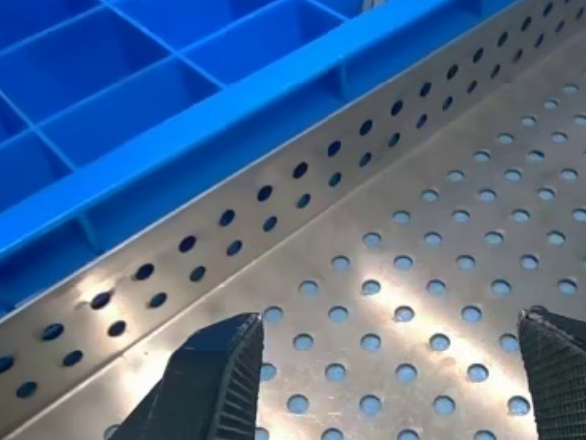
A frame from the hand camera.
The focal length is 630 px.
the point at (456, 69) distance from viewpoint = 0.26 meters
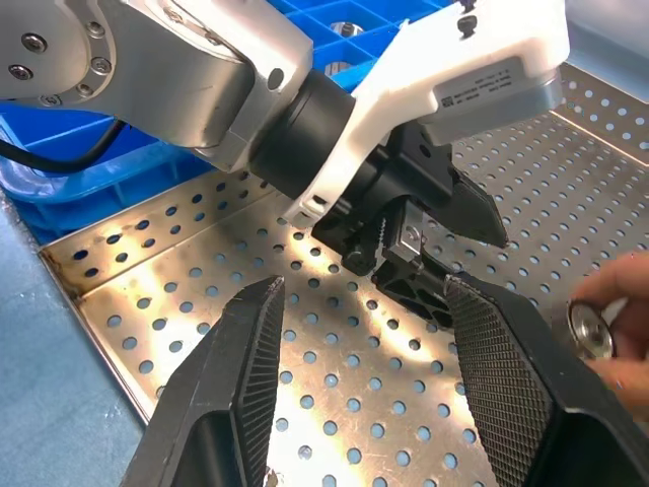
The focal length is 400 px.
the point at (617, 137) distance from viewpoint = 0.36 meters
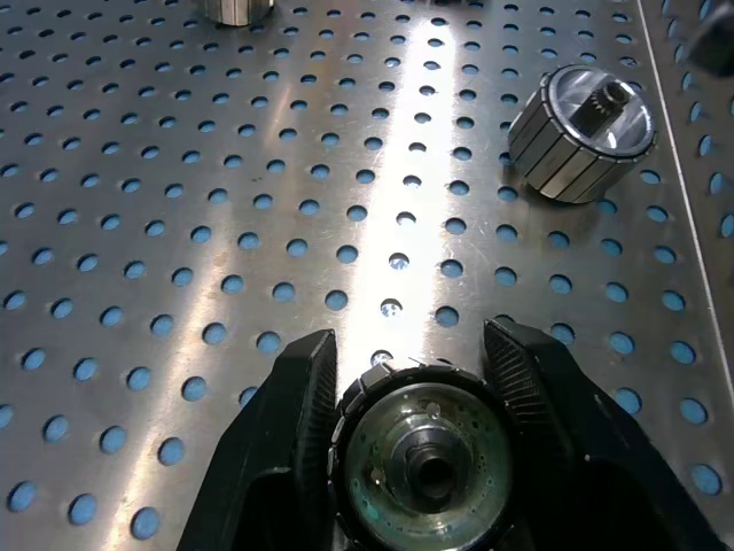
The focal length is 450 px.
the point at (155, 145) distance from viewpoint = 0.16 meters
